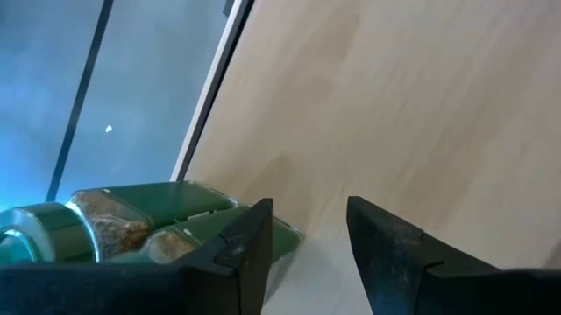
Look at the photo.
Q1. Please report the distance between the lens and the spot at [480, 179]. Report lengths in cm. Return JSON.
A1. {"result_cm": 13.5}

Q2. How distant is the spot at [480, 179] from the spot at [247, 274]? Report lengths in cm. Return JSON.
A2. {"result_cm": 12.6}

Q3. Distance of the spot at [396, 30] relative to the spot at [305, 293]? Report lengths in cm. Return JSON.
A3. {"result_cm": 15.6}

Q4. Quick check: how far is the spot at [166, 73] from the spot at [407, 79]? Report lengths in cm. Return JSON.
A4. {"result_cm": 133.8}

Q5. What depth would a depth sensor at the camera report for the spot at [373, 46]? Report lengths in cm. Return JSON.
A5. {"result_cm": 15.3}

Q6. Checking: how far is the spot at [166, 73] from my camera right now? Report lengths in cm. Return JSON.
A6. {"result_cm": 129.3}

Q7. How far from the camera would you say the spot at [396, 30] is? Report lengths in cm. Return JSON.
A7. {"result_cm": 14.9}

Q8. how far away is the spot at [247, 274] from the camera in this shot
Report lengths in cm. Return JSON.
A8. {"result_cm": 6.3}

